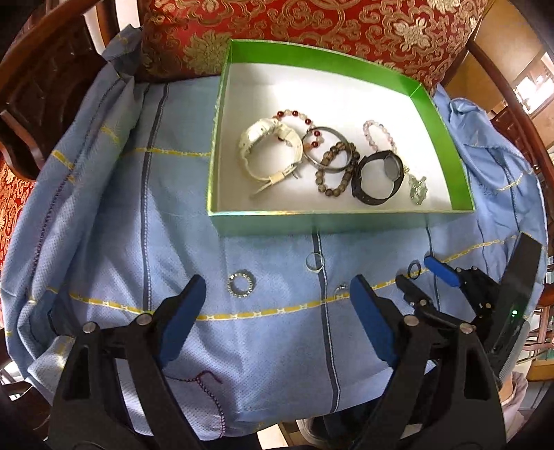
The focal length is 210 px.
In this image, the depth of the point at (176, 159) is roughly 19.4 centimeters.
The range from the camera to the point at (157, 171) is 18.4 centimeters.
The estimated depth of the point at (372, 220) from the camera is 16.1 centimeters.
